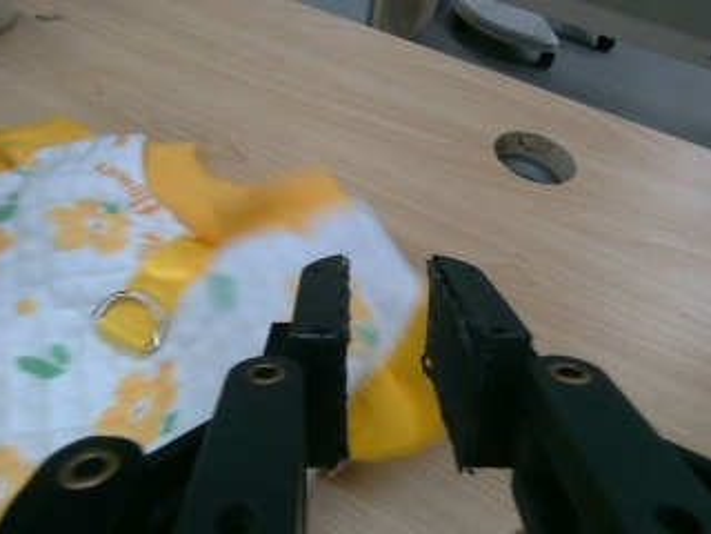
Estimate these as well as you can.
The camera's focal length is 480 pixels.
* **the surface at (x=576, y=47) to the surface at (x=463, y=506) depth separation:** 59.2 inches
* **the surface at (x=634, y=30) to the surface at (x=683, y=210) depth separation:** 30.8 inches
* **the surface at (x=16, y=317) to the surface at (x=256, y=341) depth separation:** 1.0 inches
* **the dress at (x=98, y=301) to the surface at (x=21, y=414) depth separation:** 0.9 inches
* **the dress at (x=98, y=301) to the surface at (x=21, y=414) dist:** 1.6 inches
